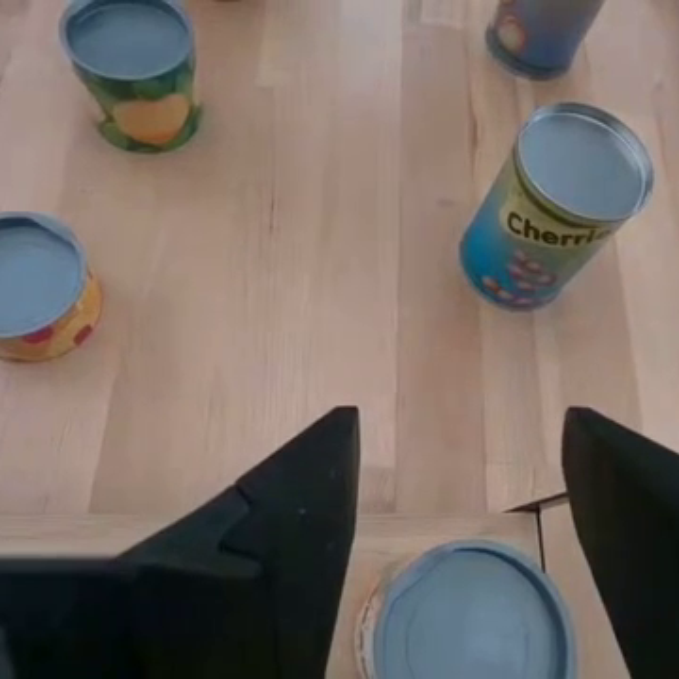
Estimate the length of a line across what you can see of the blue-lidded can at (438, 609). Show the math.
Physical size ~ 6.6 cm
Endpoints: (363, 609), (564, 609)
Size in the image = 564 - 363 = 201 px
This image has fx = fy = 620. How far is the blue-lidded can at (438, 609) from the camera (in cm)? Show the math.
Distance from the camera = focal length * physical size / size in the image = 620 * 6.6 / 201 = 20.4 cm
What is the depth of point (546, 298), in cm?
34.8
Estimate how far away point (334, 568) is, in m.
0.084
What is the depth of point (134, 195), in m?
0.338
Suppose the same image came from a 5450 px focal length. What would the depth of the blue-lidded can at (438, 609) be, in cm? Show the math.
Distance from the camera = focal length * physical size / size in the image = 5450 * 6.6 / 201 = 179.0 cm
